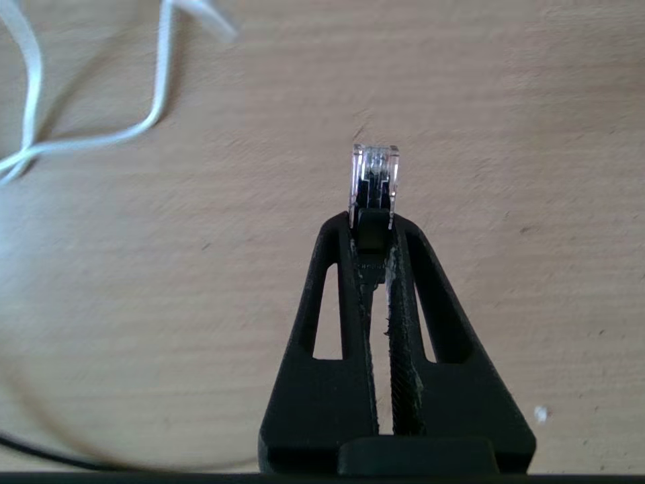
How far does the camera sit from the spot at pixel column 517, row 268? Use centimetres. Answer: It's about 20 cm away.
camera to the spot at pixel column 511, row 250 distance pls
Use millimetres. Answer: About 199 mm.
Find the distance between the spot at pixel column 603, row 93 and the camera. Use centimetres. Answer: Looks like 17 cm.
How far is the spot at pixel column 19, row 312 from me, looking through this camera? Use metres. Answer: Close to 0.20 m.
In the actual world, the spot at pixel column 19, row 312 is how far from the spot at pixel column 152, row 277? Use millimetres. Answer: approx 63 mm
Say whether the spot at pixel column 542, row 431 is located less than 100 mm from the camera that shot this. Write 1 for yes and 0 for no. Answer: 0
